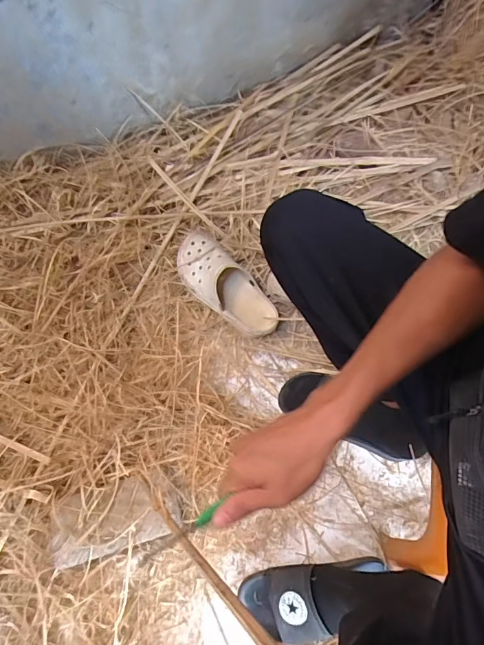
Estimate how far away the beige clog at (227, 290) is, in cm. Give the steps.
Edges: (182, 242), (272, 332)
Physical size ≈ 25.4 cm
Size in pixels = √((272 - 182)² + (332 - 242)²) = 127 px
Focal length ≈ 390 px
Depth = focal length · physical size / size in pixels = 390 · 25.4 / 127 = 78.0 cm
